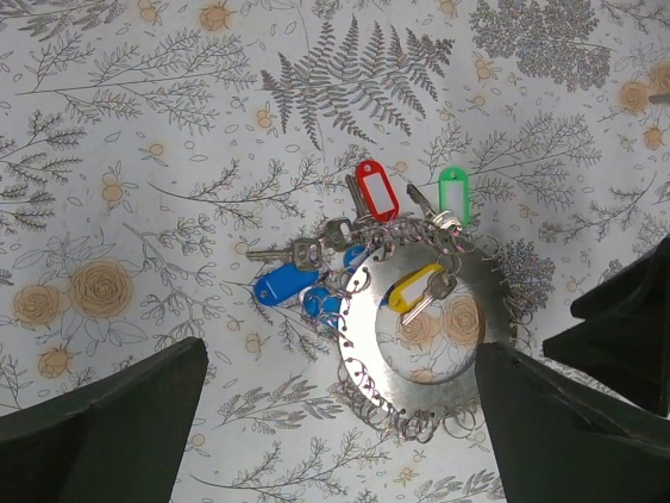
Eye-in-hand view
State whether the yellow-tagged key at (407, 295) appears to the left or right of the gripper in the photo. right
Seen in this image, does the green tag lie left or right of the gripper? right
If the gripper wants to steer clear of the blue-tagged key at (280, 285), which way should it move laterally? right
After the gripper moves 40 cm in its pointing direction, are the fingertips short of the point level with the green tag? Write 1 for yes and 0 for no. 0
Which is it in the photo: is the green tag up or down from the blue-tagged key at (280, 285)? up
